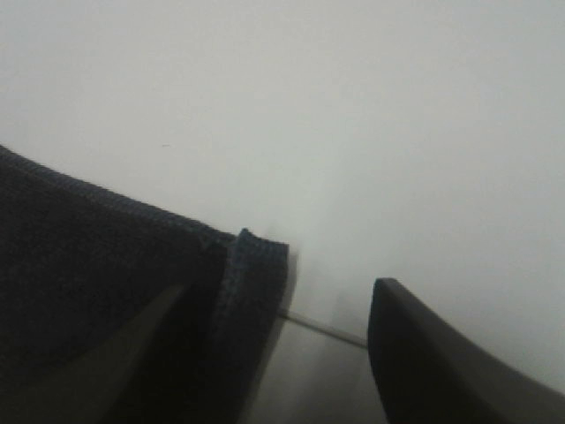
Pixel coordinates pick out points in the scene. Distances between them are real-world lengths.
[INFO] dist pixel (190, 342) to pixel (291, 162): 0.082 metres
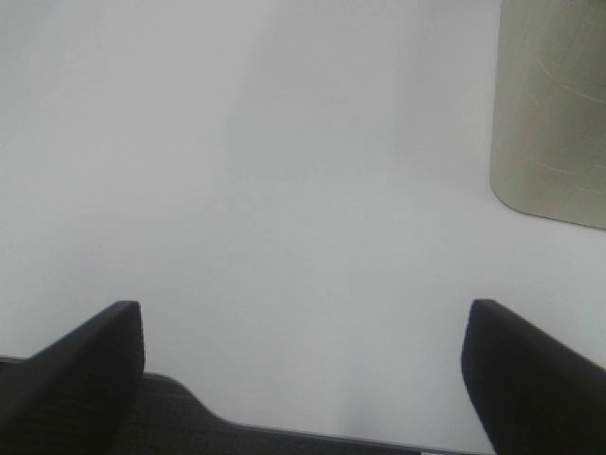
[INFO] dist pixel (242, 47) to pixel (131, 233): 0.245 metres
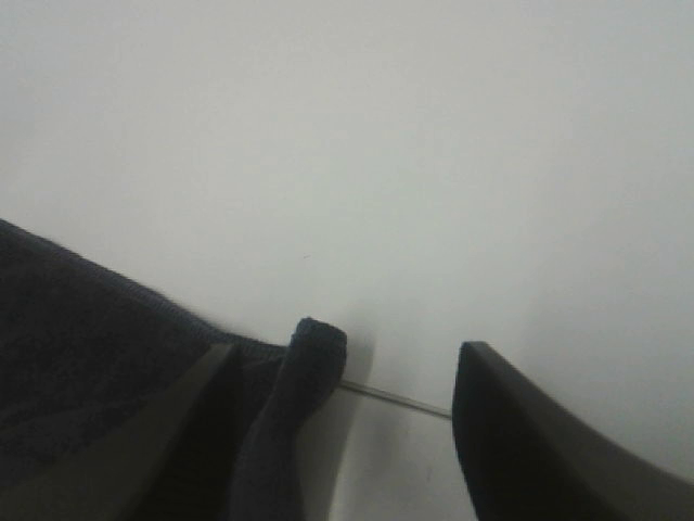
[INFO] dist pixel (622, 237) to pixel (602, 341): 0.044 metres
